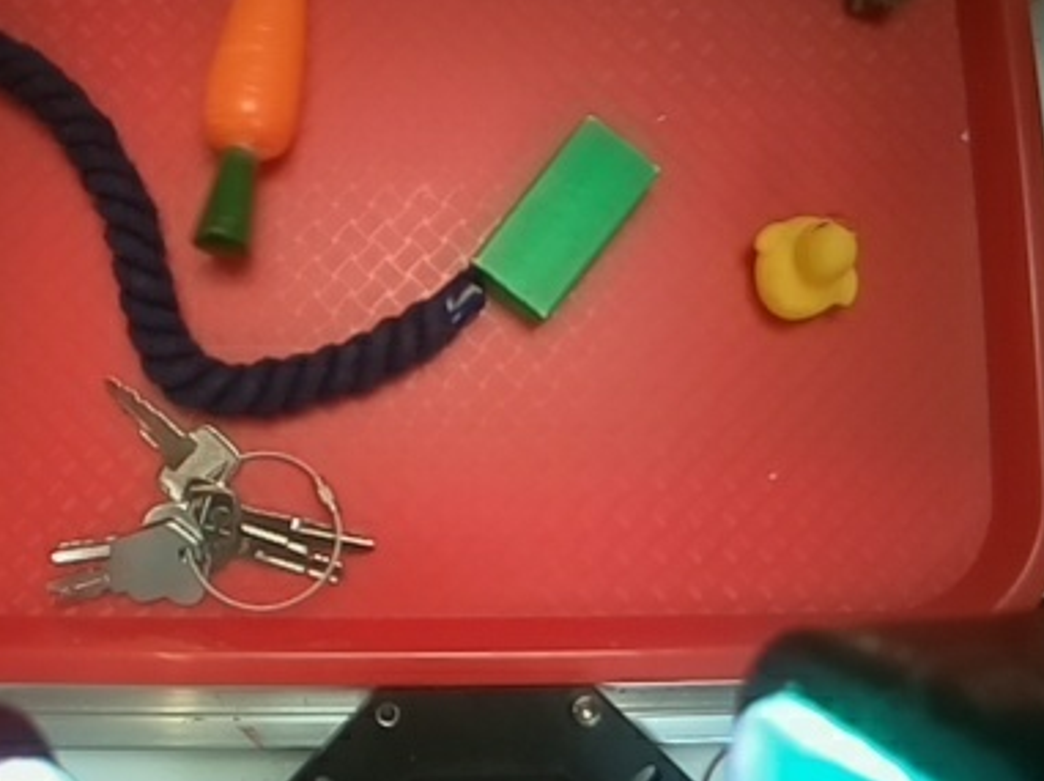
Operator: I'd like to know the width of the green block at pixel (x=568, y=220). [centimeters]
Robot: 3.0 cm.
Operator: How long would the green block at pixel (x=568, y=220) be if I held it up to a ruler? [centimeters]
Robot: 6.2 cm.
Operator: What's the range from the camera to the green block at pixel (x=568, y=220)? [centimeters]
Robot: 27.8 cm.
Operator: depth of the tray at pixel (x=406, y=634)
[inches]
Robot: 10.7 in.
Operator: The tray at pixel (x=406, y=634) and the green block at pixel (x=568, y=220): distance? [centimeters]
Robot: 13.6 cm.
